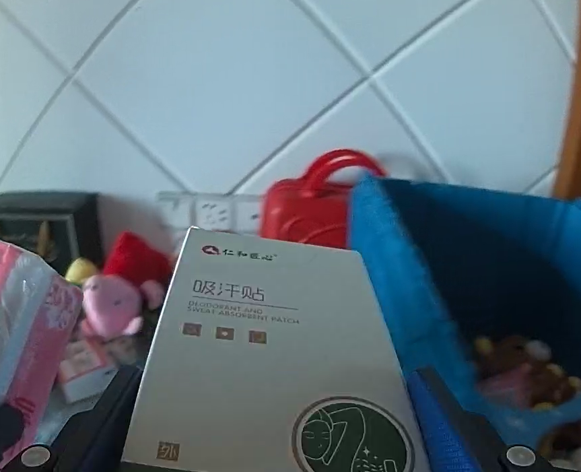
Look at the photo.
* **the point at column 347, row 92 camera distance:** 74.6 centimeters.
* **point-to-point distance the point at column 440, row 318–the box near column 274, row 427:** 19.9 centimeters.
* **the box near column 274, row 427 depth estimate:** 9.2 centimeters.
